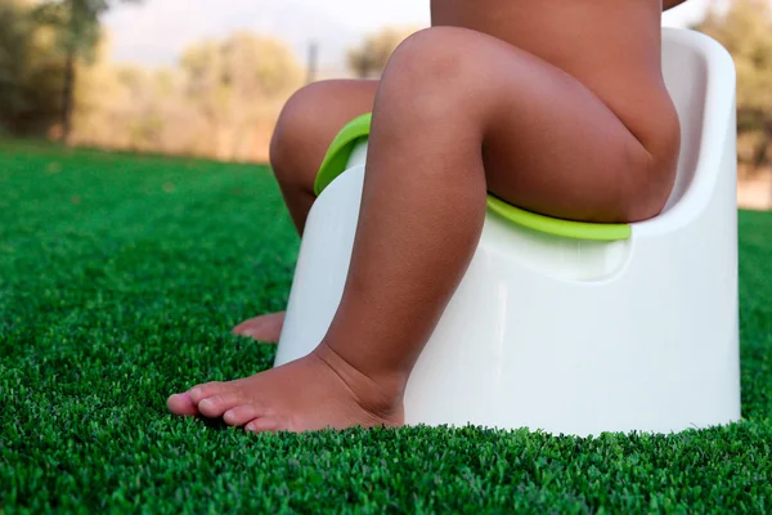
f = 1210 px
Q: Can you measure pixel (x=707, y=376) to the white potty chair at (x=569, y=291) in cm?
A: 11.7 cm
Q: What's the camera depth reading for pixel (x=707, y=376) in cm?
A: 74.5 cm
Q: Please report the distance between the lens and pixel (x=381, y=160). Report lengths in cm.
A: 65.6 cm
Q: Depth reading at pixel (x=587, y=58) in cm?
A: 71.5 cm
